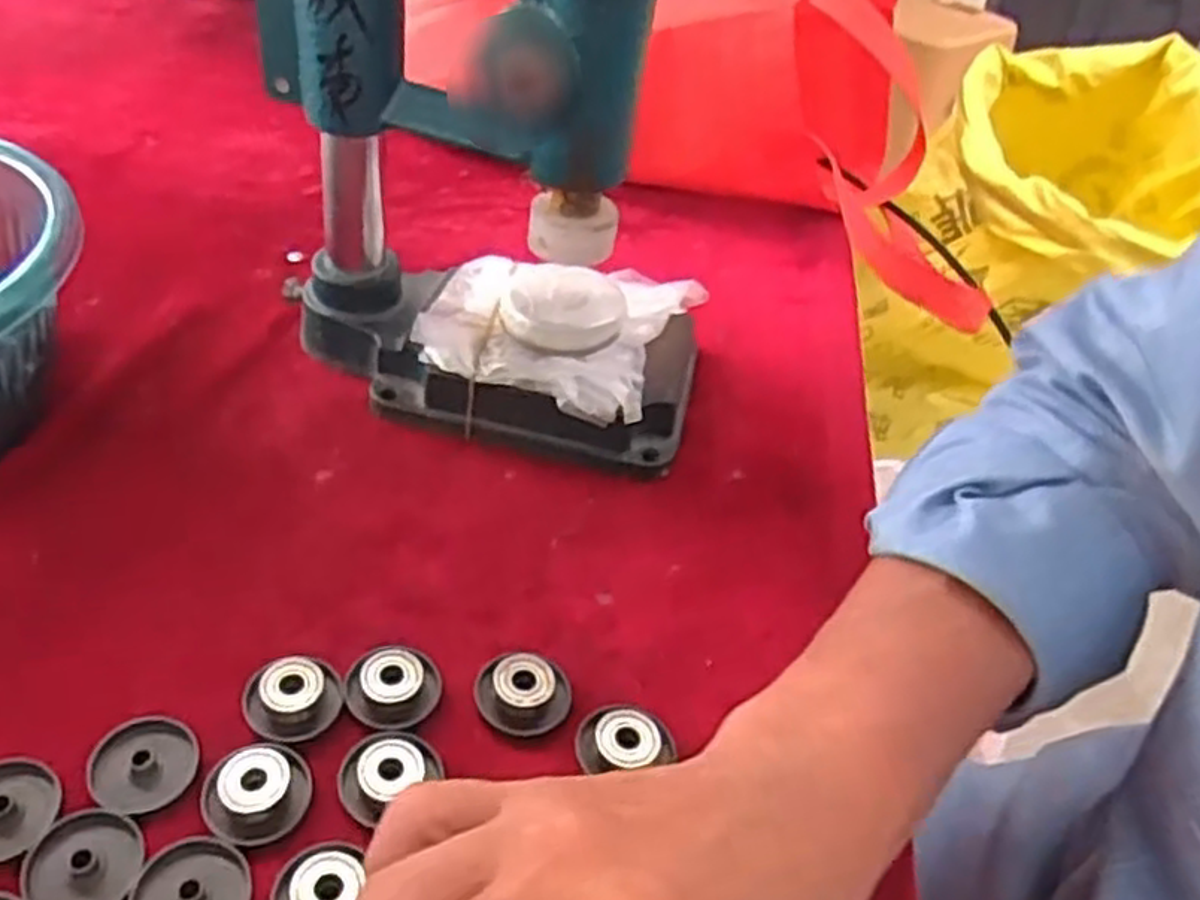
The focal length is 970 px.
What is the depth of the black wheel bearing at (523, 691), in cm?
34.6
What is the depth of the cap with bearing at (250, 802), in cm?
30.6
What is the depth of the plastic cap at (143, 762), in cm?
31.5
